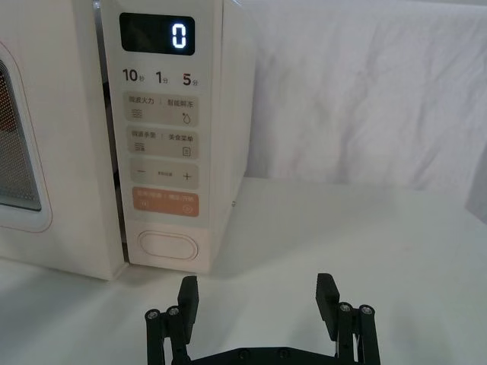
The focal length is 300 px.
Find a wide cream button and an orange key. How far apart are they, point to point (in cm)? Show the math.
Wide cream button: at (168, 245), depth: about 27.7 cm
Orange key: at (166, 201), depth: about 25.6 cm
Difference in the image plane: about 4.2 cm
Depth difference = 27.7 - 25.6 = 2.1 cm
Distance = sqrt(difference in the image plane^2 + depth difference^2) = sqrt(4.2^2 + 2.1^2) = 4.7 cm
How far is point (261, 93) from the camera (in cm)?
55.4
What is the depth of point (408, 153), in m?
0.57
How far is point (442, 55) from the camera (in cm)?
50.1
